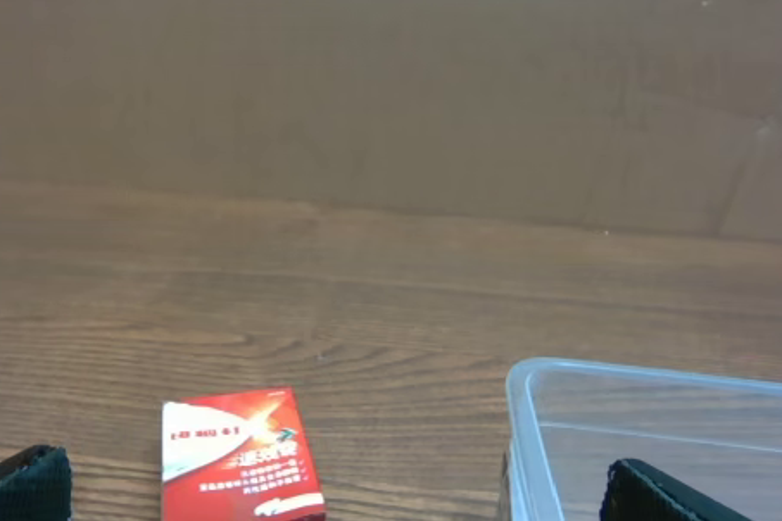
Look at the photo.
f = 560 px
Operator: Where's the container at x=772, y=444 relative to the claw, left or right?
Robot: Right
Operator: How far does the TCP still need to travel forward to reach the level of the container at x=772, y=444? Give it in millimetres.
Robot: 117 millimetres
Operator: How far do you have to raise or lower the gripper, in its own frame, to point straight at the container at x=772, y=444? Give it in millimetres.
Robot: Down by 99 millimetres
